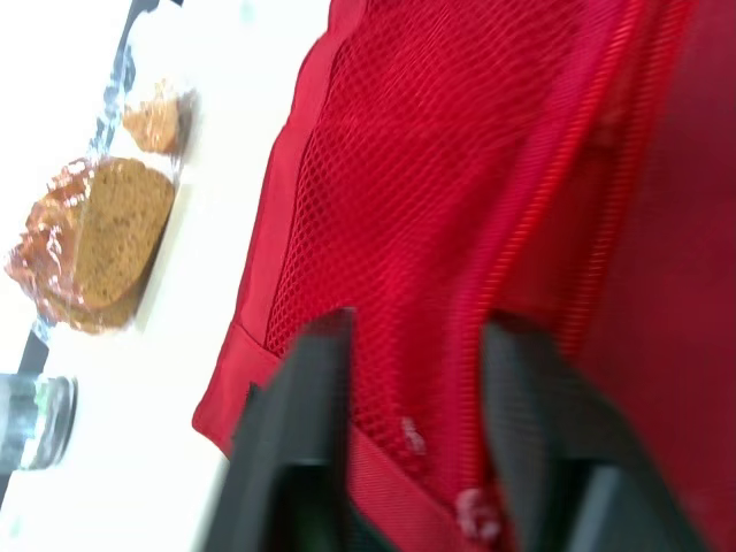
the red fabric located at 438,229 depth from viewpoint (cm): 11.4
3D distance between the red fabric located at 438,229 and pixel 171,124 (cm): 27.5
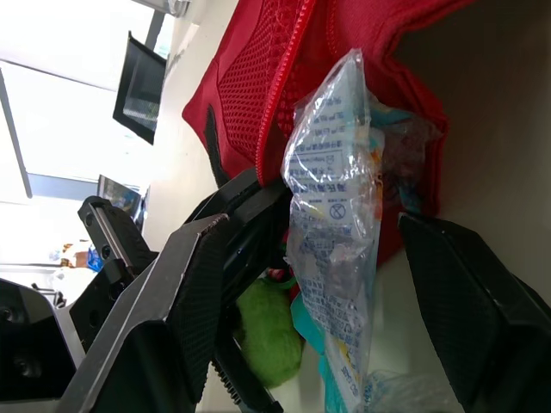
pixel 263,256 depth from viewpoint (cm): 12.6
3D distance between pixel 415,379 and pixel 142,47 (cm): 91.8
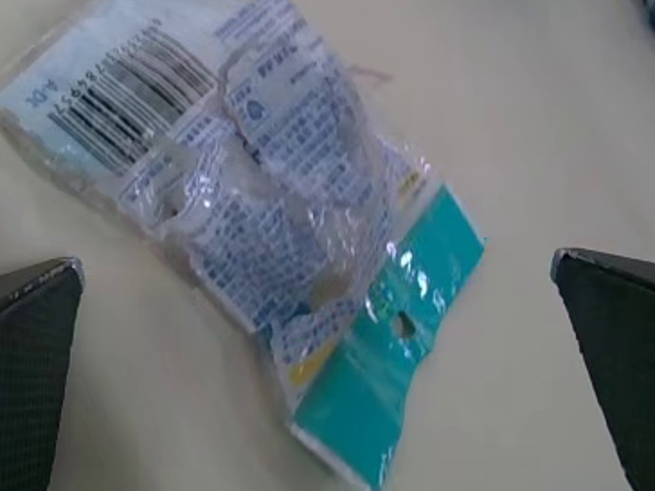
pixel 270,72 depth from viewpoint (cm): 13.1
3D distance between pixel 99,241 and pixel 398,72 (cm): 8.9
